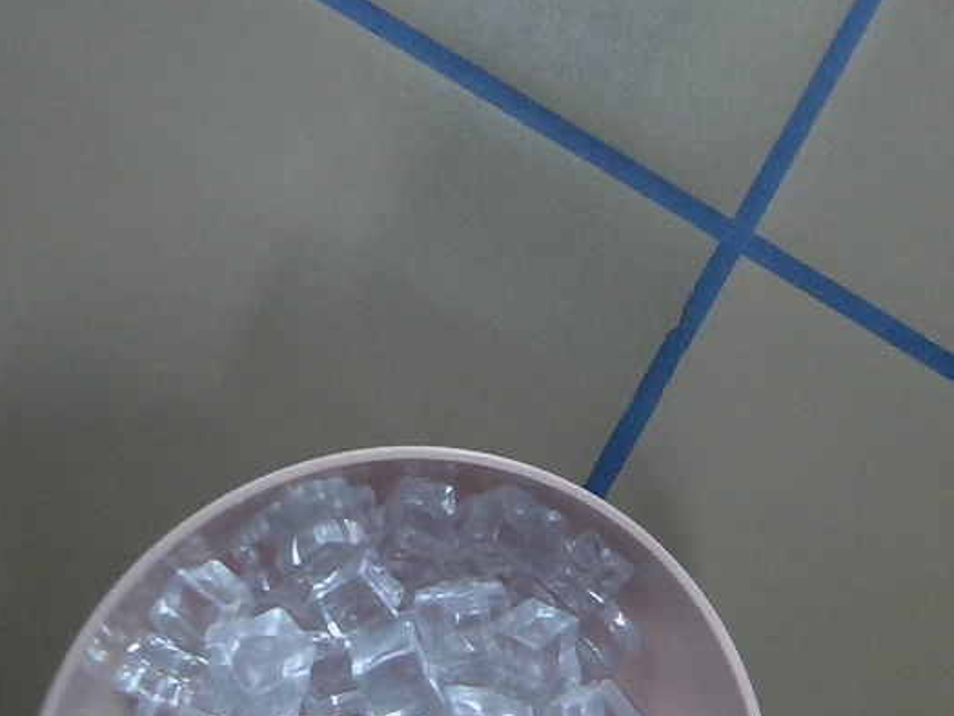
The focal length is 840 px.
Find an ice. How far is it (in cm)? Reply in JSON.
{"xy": [536, 634], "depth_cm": 25.6}
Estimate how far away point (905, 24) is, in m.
0.34
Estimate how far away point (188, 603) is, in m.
0.25
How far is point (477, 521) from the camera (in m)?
0.25
